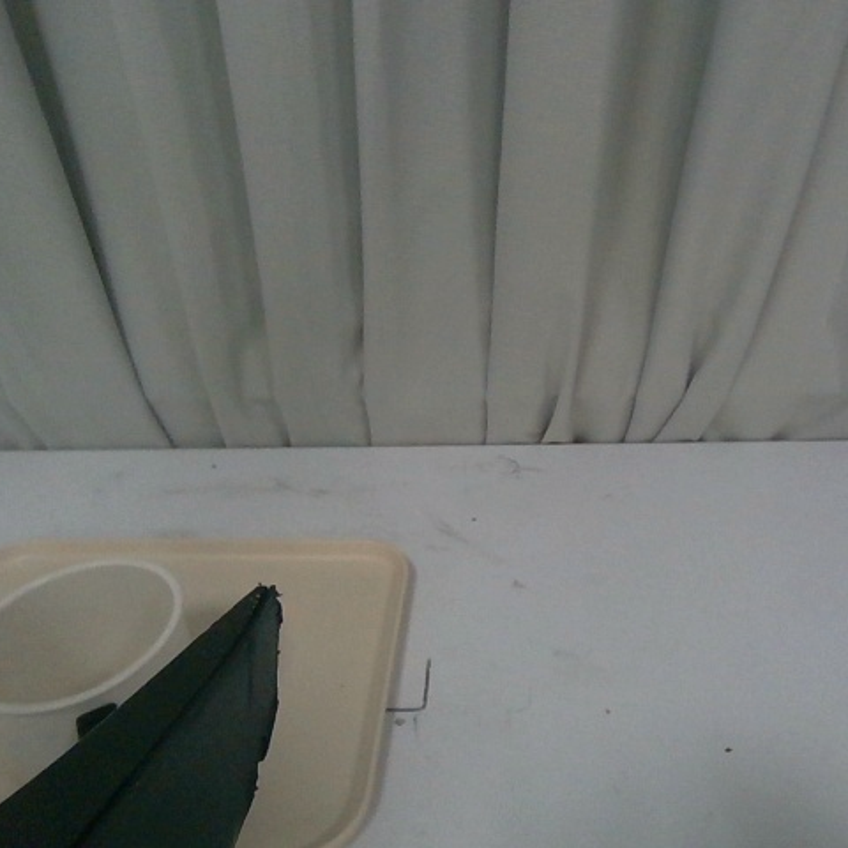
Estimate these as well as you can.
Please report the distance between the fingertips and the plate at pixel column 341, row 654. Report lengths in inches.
About 14.2 inches.
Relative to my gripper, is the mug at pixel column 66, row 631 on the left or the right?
Left.
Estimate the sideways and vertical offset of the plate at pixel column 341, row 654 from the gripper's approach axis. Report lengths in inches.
3.7 inches to the left, 10.3 inches down.
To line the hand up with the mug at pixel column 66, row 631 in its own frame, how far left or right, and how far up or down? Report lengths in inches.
9.1 inches to the left, 8.2 inches down.
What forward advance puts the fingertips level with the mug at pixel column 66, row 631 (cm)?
About 19.3 centimetres.
